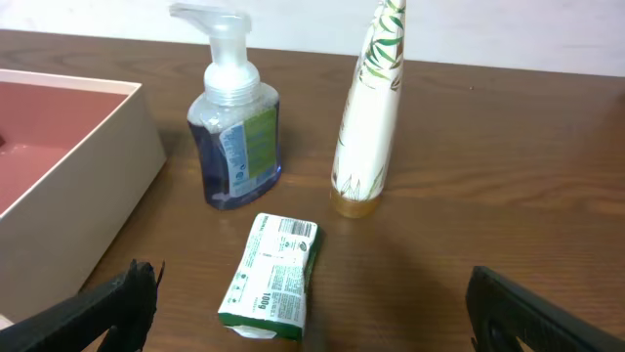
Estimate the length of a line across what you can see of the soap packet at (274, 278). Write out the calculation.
True size ≈ 5.1 cm
Opposite edges: (236, 271), (308, 285)
Apparent size = √((308 − 236)² + (285 − 271)²) = 73 px
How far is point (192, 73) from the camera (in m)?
0.50
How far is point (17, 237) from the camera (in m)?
0.18
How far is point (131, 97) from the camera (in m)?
0.27
